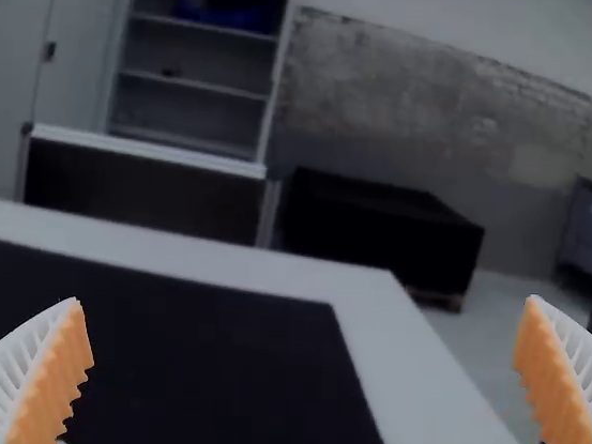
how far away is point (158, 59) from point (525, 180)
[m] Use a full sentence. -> From point (525, 180) to point (158, 59) it is 2.79 m.
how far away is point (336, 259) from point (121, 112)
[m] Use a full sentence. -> From point (121, 112) to point (336, 259) it is 1.77 m.
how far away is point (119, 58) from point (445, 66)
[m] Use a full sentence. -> From point (445, 66) to point (119, 58) it is 2.21 m.
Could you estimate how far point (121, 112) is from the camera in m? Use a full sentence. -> Point (121, 112) sits 3.75 m from the camera.
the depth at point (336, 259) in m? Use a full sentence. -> The camera is separated from point (336, 259) by 3.14 m.
